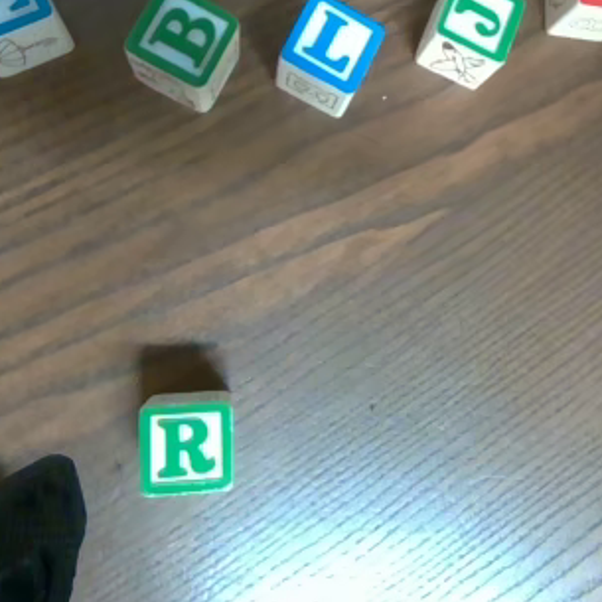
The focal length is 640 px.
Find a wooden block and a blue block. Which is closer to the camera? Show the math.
Wooden block: pixel (0, 12), depth ≈ 20.9 cm
Blue block: pixel (338, 36), depth ≈ 23.5 cm
Comparison: 20.9 < 23.5
Answer: wooden block
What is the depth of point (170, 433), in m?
0.213
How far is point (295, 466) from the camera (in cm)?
25.2
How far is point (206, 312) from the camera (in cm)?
24.8
